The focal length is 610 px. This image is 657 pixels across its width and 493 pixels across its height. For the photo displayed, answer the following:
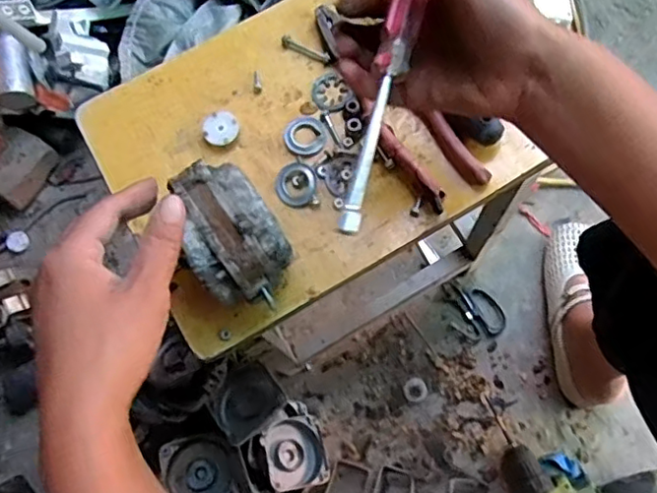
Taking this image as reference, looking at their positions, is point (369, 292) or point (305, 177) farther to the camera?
point (369, 292)

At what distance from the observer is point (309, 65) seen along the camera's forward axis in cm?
49.7

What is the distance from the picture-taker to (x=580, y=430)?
0.81 metres

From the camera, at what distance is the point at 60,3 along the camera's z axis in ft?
3.06

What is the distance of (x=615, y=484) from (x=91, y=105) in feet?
2.45

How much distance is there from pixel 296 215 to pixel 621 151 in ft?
0.75

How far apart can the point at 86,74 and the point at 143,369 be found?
700 millimetres

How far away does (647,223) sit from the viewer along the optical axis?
33.8 cm

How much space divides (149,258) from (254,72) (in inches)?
8.65

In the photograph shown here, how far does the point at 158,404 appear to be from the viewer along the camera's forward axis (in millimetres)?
729

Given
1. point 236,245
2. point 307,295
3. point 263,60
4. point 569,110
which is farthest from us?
point 263,60

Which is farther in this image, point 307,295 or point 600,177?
point 307,295

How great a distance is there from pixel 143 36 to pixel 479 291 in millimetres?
632

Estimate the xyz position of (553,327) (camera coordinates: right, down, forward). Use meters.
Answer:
(0.308, 0.111, 0.834)

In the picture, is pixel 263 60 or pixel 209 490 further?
pixel 209 490

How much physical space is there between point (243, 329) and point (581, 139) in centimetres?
25.8

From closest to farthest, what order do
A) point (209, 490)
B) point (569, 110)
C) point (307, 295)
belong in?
1. point (569, 110)
2. point (307, 295)
3. point (209, 490)

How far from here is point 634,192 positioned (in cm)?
33.3

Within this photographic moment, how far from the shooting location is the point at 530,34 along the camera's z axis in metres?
0.32

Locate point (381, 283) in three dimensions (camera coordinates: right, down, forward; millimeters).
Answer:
(78, 55, 894)

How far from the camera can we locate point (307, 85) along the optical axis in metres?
0.49

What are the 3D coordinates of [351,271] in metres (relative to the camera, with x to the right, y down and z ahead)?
(0.017, 0.018, 0.449)

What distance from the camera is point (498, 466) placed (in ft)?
2.62
